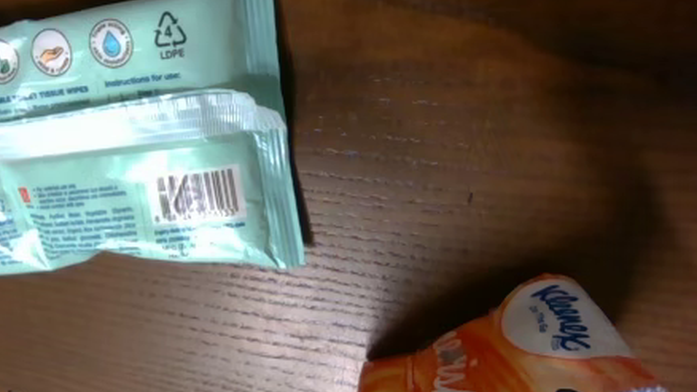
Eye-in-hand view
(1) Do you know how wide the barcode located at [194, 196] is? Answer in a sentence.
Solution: Edge to edge, the barcode located at [194, 196] spans 15 millimetres.
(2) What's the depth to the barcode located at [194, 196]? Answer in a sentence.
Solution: In this image, the depth of the barcode located at [194, 196] is roughly 153 millimetres.
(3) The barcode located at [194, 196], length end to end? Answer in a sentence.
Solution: The estimate for the length of the barcode located at [194, 196] is 28 millimetres.
